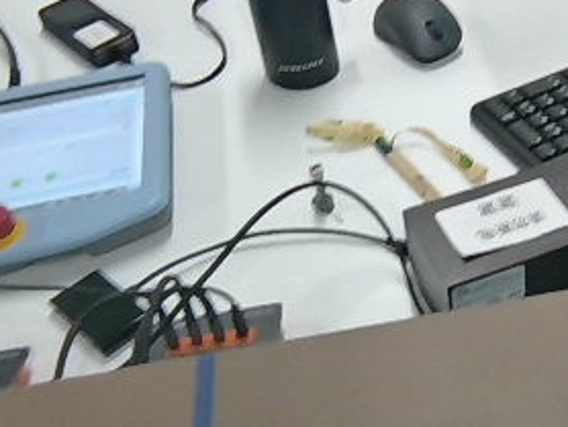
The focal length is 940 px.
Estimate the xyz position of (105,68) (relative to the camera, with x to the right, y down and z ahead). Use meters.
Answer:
(-0.171, -0.141, 0.959)

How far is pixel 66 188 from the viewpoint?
0.78m

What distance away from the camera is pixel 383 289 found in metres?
0.67

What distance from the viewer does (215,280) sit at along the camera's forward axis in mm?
714

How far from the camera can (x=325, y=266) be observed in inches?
27.69

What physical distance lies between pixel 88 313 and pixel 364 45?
0.41m

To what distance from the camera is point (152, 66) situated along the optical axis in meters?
0.88

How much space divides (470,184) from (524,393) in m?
0.30

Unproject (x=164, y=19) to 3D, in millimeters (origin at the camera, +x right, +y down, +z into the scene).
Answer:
(-122, -202, 1012)

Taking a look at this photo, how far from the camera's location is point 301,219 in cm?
74.5

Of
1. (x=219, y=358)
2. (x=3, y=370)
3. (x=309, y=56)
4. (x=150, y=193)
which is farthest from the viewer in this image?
(x=309, y=56)

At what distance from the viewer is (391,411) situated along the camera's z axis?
0.47 meters

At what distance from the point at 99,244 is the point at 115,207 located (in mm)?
30

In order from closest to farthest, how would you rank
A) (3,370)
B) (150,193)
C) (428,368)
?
(428,368)
(3,370)
(150,193)

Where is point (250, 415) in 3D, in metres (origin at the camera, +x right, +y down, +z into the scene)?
(-0.017, 0.103, 0.487)

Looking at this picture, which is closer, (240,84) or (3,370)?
(3,370)

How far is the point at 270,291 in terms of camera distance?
27.36 inches

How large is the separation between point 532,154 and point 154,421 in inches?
14.85

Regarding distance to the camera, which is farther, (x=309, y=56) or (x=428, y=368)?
(x=309, y=56)

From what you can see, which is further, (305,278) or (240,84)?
(240,84)

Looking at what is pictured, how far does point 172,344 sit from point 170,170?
0.20 metres

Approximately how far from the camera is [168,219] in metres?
0.77

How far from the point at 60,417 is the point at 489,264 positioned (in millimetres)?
262
